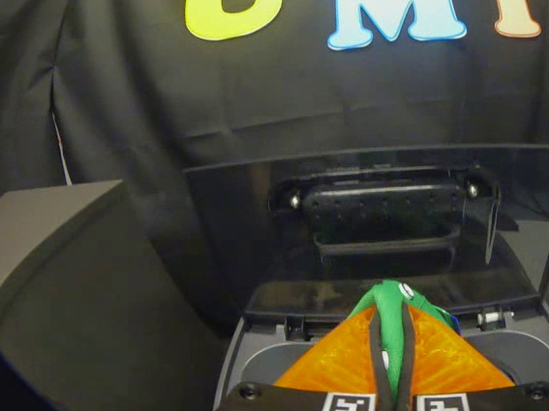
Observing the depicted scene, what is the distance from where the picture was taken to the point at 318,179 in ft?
0.833

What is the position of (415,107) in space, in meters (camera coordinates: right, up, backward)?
(0.336, 0.281, -0.691)

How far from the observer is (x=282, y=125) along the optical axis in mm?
781

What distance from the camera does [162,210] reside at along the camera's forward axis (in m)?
0.943

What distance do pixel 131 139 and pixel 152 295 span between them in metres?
0.694

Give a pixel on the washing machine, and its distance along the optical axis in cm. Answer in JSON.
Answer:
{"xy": [547, 365], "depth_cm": 17.6}

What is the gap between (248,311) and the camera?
357mm

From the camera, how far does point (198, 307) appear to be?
1093 mm

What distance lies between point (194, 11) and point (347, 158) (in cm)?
80.6

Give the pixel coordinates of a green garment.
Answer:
(392, 302)

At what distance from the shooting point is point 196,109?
0.810 metres

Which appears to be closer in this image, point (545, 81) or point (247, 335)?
point (247, 335)

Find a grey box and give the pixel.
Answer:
(51, 258)

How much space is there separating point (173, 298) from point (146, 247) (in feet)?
0.261

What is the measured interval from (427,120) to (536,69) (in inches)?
15.62

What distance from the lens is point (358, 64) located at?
685 millimetres

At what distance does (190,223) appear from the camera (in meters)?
0.948

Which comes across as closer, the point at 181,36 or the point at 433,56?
the point at 433,56

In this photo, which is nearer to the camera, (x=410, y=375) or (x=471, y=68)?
(x=410, y=375)

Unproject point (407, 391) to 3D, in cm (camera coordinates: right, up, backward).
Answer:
(3.1, -6.2, -7.0)
